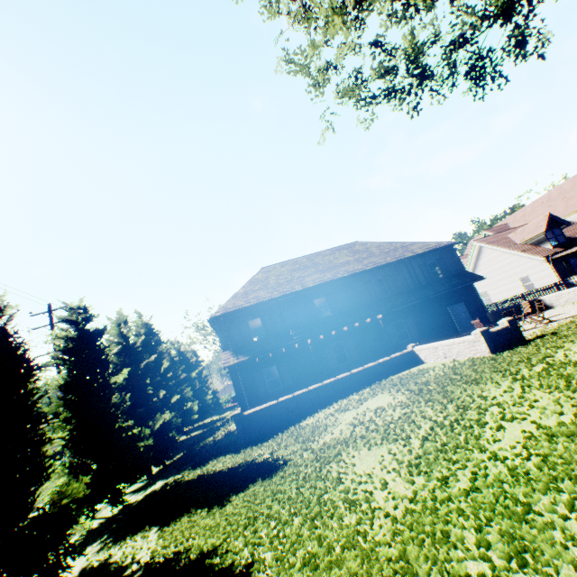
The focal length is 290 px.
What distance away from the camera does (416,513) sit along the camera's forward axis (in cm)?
400

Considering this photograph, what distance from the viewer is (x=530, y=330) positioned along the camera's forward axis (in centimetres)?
1306

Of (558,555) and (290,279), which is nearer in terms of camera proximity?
(558,555)

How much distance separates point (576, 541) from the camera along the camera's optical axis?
266cm

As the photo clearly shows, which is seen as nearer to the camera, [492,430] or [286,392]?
[492,430]

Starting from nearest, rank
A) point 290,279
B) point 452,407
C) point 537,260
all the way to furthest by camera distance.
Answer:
point 452,407 < point 290,279 < point 537,260

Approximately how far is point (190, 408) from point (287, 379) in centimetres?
1141

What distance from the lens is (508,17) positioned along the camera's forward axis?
9.02 meters

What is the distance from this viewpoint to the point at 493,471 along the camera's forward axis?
13.9 feet

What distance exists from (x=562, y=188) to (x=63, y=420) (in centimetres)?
5091

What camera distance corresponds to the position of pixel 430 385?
9945 millimetres

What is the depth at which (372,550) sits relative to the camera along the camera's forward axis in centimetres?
378

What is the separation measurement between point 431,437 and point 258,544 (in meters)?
3.96

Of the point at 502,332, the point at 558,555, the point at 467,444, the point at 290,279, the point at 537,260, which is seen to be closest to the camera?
the point at 558,555

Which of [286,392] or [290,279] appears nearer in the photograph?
[286,392]

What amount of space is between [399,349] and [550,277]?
16.1 meters

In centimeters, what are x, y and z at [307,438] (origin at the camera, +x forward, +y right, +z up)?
(1025, 69, -533)

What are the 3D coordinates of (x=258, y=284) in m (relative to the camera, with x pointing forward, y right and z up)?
(23.48, -2.46, 0.33)

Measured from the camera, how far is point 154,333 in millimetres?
25891

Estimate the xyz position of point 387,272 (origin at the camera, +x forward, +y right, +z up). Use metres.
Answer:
(22.72, 7.77, 1.24)

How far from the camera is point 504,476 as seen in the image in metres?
4.00

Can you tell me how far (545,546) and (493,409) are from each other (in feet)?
13.2

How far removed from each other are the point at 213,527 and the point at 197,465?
848 centimetres
